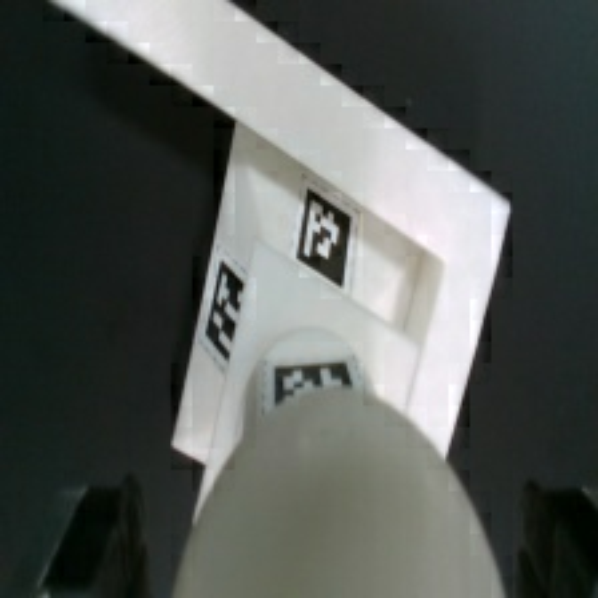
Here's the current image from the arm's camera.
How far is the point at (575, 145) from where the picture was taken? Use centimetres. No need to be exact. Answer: 20 centimetres.
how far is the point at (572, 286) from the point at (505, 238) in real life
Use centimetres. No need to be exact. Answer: 4 centimetres.
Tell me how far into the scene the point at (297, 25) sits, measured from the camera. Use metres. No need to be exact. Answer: 0.18 metres.
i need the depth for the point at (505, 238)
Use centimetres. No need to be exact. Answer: 20 centimetres.
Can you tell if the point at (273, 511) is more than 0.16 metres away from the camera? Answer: No.
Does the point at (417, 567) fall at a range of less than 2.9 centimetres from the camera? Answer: No.
